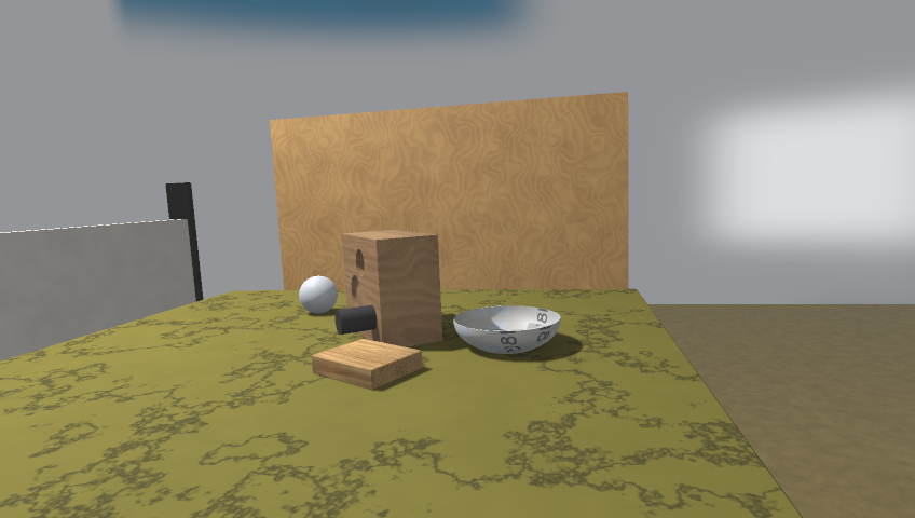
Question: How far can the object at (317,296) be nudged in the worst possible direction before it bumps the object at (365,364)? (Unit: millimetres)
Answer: 220

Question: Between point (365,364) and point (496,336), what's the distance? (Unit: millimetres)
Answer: 134

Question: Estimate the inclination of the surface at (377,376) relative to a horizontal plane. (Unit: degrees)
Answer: 90

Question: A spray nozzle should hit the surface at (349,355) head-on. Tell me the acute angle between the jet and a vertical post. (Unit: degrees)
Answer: 0

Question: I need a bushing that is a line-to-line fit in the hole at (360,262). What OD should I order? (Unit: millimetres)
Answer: 34

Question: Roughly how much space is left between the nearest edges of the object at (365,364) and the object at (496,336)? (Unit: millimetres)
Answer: 56

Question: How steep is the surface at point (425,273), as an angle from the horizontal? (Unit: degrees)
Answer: 90

